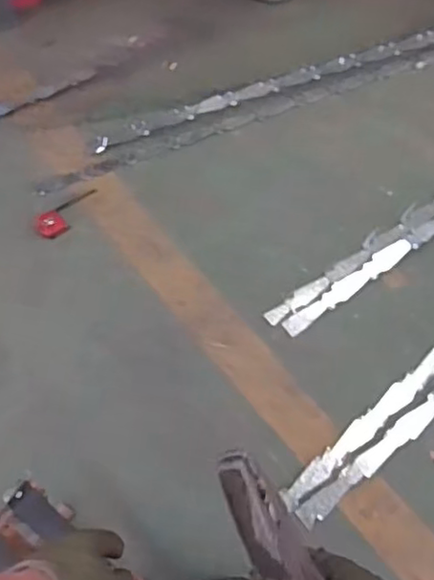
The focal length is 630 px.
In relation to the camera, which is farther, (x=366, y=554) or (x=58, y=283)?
(x=58, y=283)

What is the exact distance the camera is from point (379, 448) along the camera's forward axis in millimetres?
1351

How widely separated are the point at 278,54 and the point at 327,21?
0.189m

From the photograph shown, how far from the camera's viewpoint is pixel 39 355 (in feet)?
4.584

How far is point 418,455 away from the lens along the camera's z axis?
1.341m

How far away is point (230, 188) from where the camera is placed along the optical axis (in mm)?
1621

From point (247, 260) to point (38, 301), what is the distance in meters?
0.508

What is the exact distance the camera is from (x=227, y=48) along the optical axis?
173.5 centimetres

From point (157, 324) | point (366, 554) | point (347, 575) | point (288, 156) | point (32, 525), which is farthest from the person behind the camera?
point (288, 156)

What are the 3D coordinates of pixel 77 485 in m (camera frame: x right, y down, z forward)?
(-0.295, 0.414, 1.354)

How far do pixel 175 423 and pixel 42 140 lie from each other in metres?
0.820

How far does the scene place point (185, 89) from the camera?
1707 mm

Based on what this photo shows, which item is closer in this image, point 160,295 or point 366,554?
point 366,554

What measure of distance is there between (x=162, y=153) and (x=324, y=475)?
877 millimetres

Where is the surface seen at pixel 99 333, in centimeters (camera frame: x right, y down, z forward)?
(-26.1, 9.7, 141.2)

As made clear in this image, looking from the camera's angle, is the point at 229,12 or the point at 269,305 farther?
the point at 229,12

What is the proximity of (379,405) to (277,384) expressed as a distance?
0.222 m

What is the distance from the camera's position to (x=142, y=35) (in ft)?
5.842

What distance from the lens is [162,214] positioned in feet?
5.238

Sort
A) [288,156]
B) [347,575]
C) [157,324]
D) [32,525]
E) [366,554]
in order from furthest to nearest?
[288,156] > [157,324] > [366,554] > [32,525] > [347,575]

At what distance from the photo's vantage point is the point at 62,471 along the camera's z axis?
136.3cm

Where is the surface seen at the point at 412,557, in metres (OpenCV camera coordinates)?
(0.382, 0.522, 1.284)

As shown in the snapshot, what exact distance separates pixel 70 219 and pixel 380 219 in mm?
761
